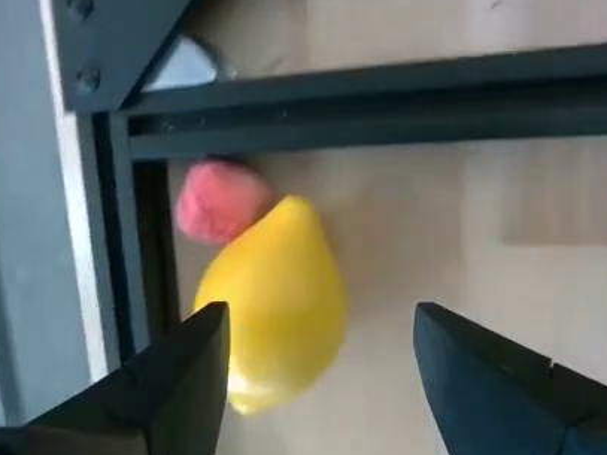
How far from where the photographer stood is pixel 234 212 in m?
0.140

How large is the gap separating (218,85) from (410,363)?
0.102m

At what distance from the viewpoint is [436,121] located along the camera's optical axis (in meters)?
0.121

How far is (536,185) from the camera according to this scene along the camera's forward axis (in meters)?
0.134

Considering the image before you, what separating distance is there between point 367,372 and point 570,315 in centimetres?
6.2

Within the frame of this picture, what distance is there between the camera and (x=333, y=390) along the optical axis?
16.2cm

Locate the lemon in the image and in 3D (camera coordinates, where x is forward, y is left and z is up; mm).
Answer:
(278, 309), at (124, 7, -21)

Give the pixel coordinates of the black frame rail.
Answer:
(440, 99)

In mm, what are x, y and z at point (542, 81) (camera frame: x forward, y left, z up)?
(114, -55, 34)

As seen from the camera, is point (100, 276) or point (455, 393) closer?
point (455, 393)

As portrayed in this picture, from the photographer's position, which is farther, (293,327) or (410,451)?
(410,451)

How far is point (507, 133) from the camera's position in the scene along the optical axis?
11.8cm

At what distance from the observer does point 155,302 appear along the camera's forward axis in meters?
0.160

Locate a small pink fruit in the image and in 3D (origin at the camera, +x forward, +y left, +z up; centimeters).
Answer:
(219, 202), at (13.9, 2.4, 0.7)

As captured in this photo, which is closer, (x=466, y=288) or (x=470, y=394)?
(x=470, y=394)

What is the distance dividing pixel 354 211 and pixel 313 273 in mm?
30

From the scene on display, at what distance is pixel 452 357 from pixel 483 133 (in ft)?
0.192

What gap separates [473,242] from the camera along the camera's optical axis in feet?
0.464

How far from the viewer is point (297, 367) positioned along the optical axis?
0.126 metres

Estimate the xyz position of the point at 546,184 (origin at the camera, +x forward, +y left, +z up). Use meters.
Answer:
(0.134, -0.066, 0.012)
